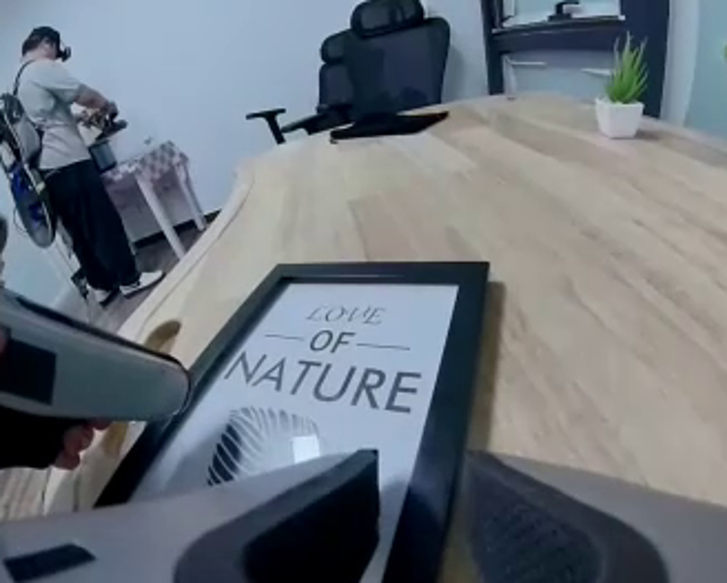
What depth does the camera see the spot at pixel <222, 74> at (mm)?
approximately 2109 mm
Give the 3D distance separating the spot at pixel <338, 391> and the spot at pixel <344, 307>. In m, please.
approximately 0.058 m
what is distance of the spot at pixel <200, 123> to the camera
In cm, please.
approximately 228.2 cm
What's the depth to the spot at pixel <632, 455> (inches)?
approximately 3.5 in
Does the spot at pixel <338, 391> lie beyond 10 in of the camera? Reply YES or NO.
NO
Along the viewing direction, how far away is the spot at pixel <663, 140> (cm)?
approximately 30.2 cm
